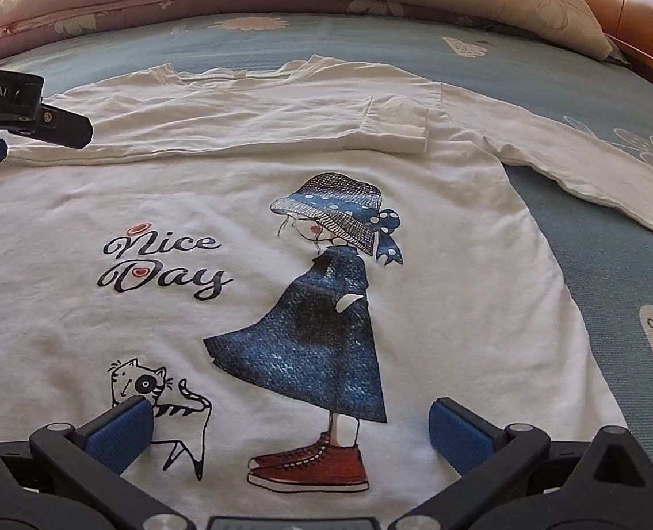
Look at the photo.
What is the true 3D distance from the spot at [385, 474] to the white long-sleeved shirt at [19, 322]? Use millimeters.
Best guess: 183 millimeters.
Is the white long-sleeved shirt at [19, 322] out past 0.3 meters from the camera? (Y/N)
N
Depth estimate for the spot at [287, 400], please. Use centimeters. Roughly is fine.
15 centimeters or so.
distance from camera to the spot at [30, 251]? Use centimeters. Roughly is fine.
It's 21 centimeters away.
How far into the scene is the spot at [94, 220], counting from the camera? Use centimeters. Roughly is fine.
I'd say 23 centimeters.
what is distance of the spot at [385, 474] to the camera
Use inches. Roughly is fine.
Somewhere near 5 inches.
